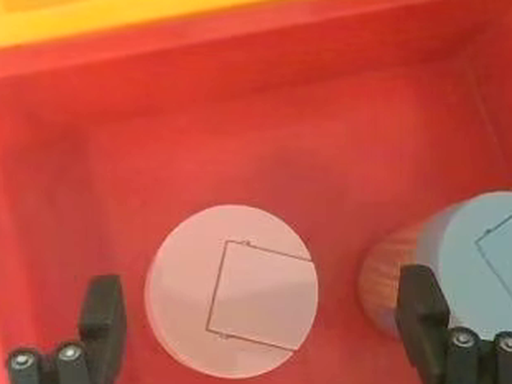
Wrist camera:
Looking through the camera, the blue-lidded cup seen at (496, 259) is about 0.20 meters away.
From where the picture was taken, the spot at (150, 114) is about 0.27 meters away.
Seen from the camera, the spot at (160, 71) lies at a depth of 0.23 meters.
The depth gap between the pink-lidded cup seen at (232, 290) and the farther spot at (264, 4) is 0.03 meters.
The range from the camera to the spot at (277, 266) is 0.19 meters.
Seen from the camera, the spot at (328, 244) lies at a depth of 0.28 meters.
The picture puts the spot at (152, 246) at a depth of 0.26 meters.
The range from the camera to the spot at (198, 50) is 0.22 meters.
